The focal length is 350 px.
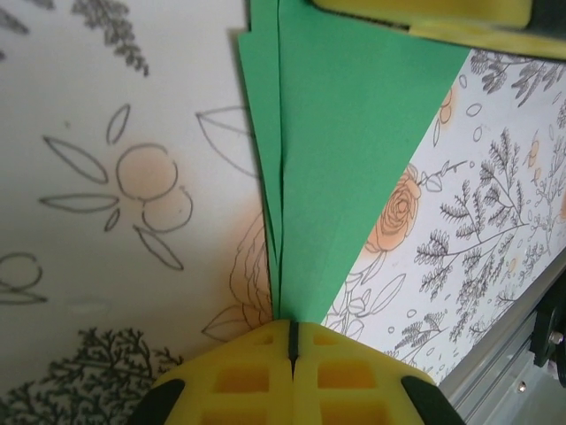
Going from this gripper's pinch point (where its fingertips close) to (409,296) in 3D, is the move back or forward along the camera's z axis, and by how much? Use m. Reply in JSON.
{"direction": "forward", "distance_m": 0.039}

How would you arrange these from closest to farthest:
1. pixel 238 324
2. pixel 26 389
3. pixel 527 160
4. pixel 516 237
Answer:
pixel 26 389
pixel 238 324
pixel 527 160
pixel 516 237

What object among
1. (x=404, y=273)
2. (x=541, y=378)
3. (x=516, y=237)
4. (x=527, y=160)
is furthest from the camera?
(x=541, y=378)

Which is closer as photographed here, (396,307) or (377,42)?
(377,42)

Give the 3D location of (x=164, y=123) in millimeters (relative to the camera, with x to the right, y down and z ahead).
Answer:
(-21, -16, 60)

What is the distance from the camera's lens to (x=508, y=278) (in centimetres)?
20.7

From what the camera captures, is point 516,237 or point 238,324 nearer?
point 238,324

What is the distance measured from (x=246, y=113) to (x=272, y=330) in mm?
51

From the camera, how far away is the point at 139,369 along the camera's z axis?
0.228 feet

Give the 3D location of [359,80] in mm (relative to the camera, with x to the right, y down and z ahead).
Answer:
(18, -33, 86)

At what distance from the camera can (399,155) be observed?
4.10 inches

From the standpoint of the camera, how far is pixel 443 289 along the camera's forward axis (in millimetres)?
152

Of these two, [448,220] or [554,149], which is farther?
[554,149]

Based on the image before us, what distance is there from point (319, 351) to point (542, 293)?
11.18 inches

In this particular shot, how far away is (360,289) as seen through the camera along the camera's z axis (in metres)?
0.111

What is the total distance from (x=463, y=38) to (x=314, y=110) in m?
0.033

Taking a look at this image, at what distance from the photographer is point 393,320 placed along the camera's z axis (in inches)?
5.13

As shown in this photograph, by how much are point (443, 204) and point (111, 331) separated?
11.8cm

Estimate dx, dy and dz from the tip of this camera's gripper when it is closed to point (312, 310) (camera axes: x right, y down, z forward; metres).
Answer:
(0.006, -0.007, 0.004)

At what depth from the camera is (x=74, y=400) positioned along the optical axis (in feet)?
0.207

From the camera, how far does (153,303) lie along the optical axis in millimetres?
68

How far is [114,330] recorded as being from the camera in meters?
0.064

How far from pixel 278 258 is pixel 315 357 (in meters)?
0.024

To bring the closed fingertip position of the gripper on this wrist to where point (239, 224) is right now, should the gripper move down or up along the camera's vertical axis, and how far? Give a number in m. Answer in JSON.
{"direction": "up", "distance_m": 0.032}

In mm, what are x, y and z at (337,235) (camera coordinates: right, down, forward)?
(14, 6, 96)

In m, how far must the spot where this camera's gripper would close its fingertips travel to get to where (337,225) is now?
0.033

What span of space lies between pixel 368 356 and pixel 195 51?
0.221 ft
